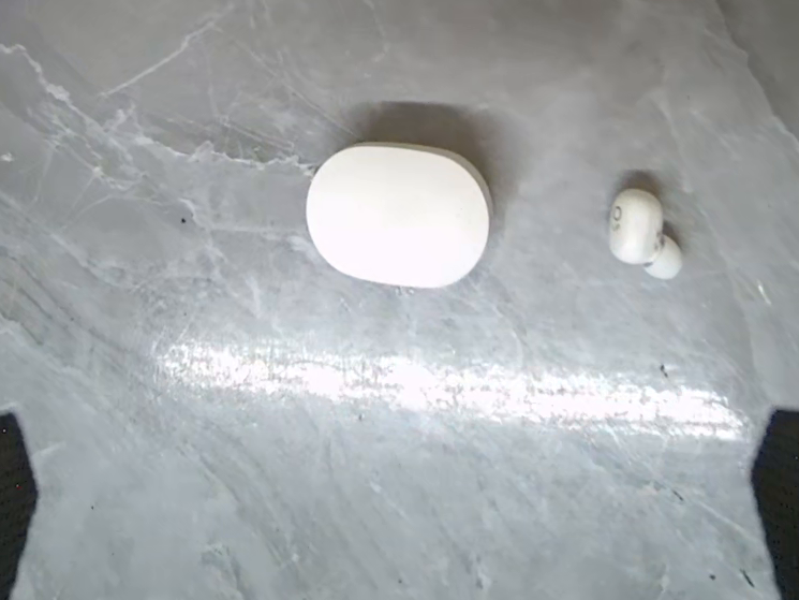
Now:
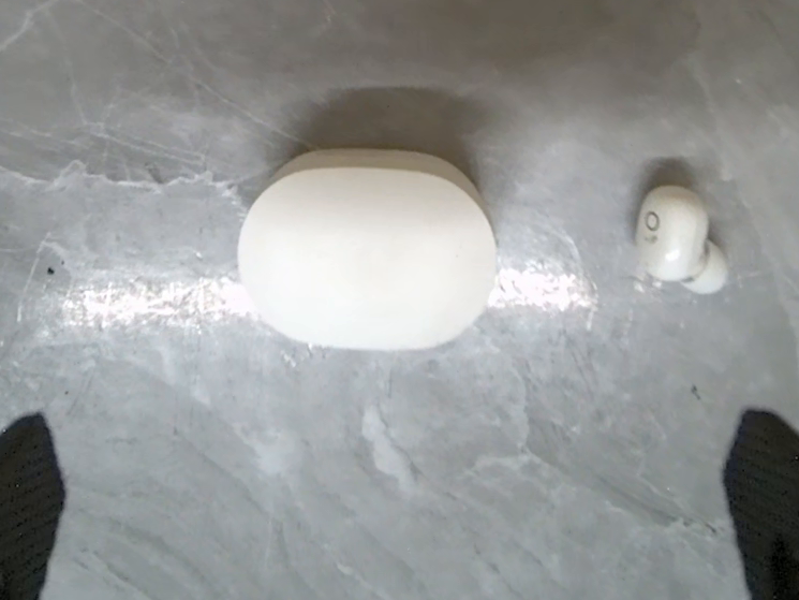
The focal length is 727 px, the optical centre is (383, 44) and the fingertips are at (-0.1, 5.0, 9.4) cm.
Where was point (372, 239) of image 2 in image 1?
[398, 203]
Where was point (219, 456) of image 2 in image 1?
[286, 377]
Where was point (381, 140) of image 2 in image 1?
[416, 138]
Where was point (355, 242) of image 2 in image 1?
[386, 203]
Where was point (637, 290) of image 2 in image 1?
[612, 276]
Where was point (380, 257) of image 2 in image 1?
[402, 215]
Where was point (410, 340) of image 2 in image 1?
[421, 283]
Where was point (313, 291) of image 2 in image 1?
[352, 236]
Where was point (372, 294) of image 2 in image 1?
[395, 243]
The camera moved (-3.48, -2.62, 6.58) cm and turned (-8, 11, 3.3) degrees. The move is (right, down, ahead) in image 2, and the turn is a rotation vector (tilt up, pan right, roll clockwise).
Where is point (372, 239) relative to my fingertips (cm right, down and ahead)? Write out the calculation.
Same point in image 1: (398, 203)
Lens distortion: small
With the camera's turn undone = (398, 203) rotated by (8, -11, -3.3) degrees = (264, 103)
Disparity in y = 103 − 239 = -136 px
Pixels from centre = 103 − 44 = 59 px
Depth = (focal length × move down − pixels from centre × move ahead) / disparity = (727 × (-2.62) − 59 × 6.58) / (-136) = (-1904.74 − 388.22) / (-136) = -2292.96 / (-136) = 16.9 cm
Right of the camera ≈ -0.3 cm
Down from the camera ≈ 4.2 cm
Offset = (right, down, depth) − fingertips = (-0.3, 4.2, 16.9) − (-0.1, 5.0, 9.4) = (-0.2, -0.8, 7.5) cm
Between the fingers? no
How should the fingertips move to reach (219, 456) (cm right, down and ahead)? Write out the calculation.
Same point in image 1: (286, 377)
Lens distortion: small
With the camera's turn undone = (286, 377) rotated by (8, -11, -3.3) degrees = (164, 280)
Disparity in y = 280 − 456 = -176 px
Pixels from centre = 280 − 44 = 236 px
Depth = (focal length × move down − pixels from centre × move ahead) / disparity = (727 × (-2.62) − 236 × 6.58) / (-176) = (-1904.74 − 1552.88) / (-176) = -3457.62 / (-176) = 19.6 cm
Right of the camera ≈ -4.5 cm
Down from the camera ≈ 10.4 cm
Offset = (right, down, depth) − fingertips = (-4.5, 10.4, 19.6) − (-0.1, 5.0, 9.4) = (-4.4, 5.4, 10.2) cm
Between the fingers? no
